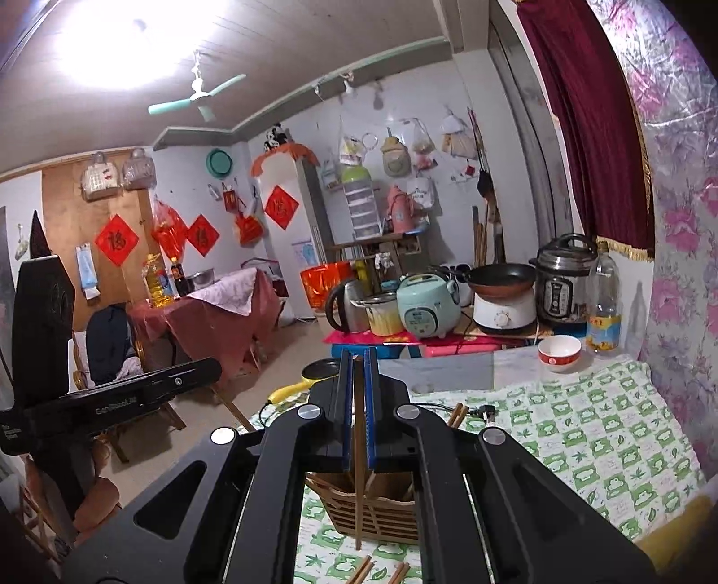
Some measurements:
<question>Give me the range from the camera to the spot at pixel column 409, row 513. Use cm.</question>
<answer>22.7cm</answer>
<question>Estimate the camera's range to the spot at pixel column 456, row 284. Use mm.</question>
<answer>913mm</answer>
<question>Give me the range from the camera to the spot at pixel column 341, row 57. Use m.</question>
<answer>1.588m</answer>
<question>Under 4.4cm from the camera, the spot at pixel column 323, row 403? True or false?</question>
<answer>false</answer>
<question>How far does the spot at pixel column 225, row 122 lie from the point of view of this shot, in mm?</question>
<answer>2163mm</answer>
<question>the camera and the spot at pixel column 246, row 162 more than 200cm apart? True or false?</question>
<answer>true</answer>
